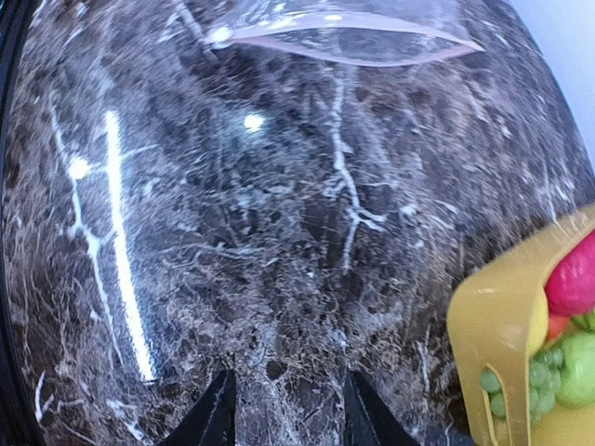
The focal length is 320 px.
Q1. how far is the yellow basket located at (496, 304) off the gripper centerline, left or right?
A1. right: 142 mm

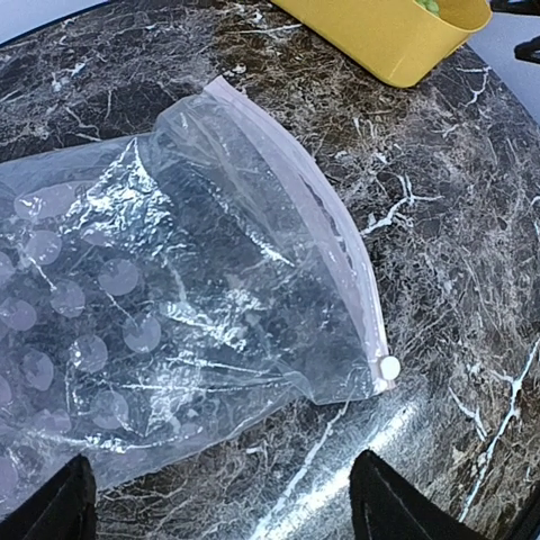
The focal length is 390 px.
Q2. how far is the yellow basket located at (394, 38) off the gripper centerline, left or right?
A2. right: 176 mm

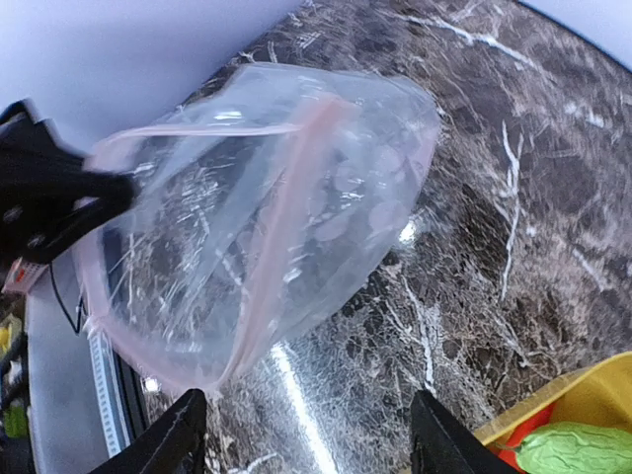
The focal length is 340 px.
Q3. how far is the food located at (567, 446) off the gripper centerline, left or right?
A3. right: 151 mm

